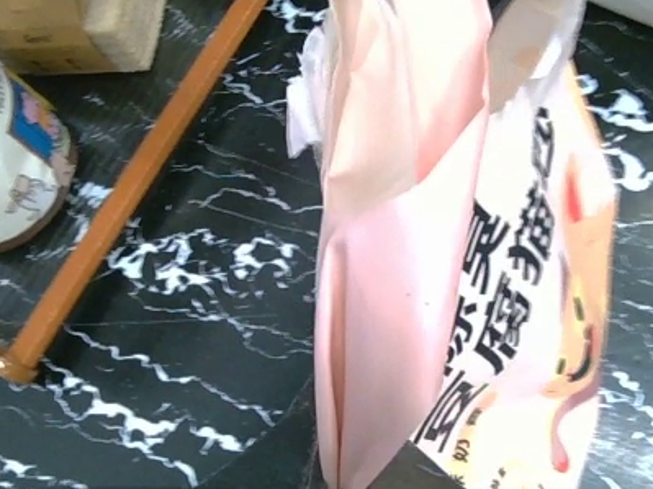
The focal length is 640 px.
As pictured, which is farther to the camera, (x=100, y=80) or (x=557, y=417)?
(x=100, y=80)

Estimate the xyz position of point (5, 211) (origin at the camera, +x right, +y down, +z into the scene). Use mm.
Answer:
(-207, -21, 421)

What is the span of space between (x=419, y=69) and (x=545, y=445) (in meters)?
0.192

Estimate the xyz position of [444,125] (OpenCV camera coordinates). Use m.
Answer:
(0.017, -0.017, 0.093)

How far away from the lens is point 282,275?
16.40 inches

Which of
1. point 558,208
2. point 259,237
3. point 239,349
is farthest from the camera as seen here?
point 259,237

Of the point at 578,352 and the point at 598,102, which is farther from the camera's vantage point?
the point at 598,102

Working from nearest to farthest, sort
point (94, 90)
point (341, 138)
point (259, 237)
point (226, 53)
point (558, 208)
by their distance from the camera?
point (341, 138) → point (558, 208) → point (259, 237) → point (226, 53) → point (94, 90)

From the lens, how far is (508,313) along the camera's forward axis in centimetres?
19.4

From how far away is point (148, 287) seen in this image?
1.444 ft

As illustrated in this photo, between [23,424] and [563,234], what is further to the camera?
[23,424]

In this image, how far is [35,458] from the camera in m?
0.412

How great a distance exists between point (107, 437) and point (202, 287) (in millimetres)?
115

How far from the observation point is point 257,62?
489 millimetres

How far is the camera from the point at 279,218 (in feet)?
1.423

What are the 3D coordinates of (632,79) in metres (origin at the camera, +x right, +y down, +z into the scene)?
(0.193, -0.104, 0.405)

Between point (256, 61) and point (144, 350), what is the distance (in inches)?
8.94

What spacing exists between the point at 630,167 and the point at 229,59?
0.295 meters

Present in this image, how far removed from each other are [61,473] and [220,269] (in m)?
0.167

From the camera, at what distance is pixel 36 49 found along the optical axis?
1.555 ft

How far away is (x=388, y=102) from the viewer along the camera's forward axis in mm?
95

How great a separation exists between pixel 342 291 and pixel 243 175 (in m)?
0.374

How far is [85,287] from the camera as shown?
45.4 cm
